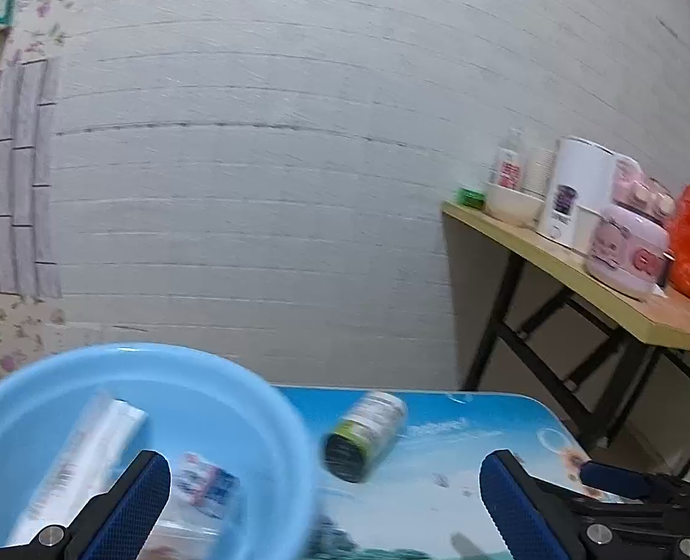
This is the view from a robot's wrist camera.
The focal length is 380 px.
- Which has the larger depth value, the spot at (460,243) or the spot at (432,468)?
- Measured from the camera, the farther of the spot at (460,243) and the spot at (432,468) is the spot at (460,243).
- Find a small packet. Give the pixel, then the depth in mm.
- (206,485), 215 mm
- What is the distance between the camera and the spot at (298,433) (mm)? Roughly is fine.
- Seen from the camera, the spot at (298,433) lies at a depth of 220 mm.
